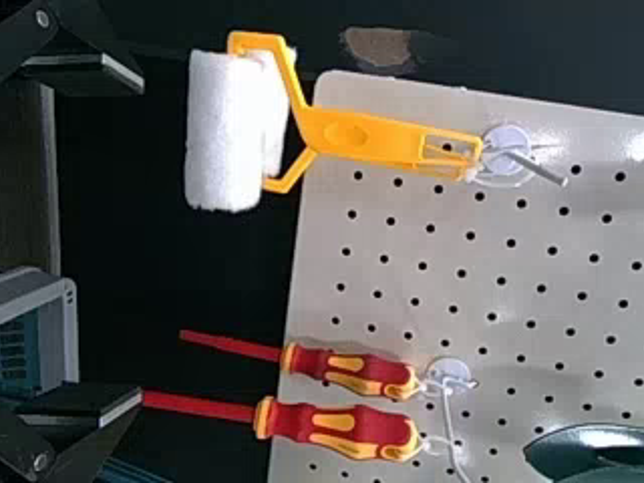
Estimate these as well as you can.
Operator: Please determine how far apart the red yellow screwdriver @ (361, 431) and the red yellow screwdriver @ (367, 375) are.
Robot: around 57 millimetres
